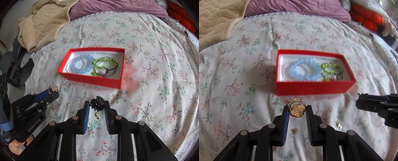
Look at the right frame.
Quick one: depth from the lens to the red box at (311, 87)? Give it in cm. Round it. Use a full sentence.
In camera coordinates, the red box at (311, 87) has a depth of 18 cm.
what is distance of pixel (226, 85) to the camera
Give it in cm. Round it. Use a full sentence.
Pixel (226, 85) has a depth from the camera of 19 cm.
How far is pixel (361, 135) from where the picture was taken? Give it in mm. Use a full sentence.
Measured from the camera, pixel (361, 135) is 164 mm away.
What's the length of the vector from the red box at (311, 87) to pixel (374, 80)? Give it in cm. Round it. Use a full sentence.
From the red box at (311, 87) to pixel (374, 80) it is 29 cm.
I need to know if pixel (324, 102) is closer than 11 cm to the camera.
No.
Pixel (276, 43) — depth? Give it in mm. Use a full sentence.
In camera coordinates, pixel (276, 43) has a depth of 291 mm.
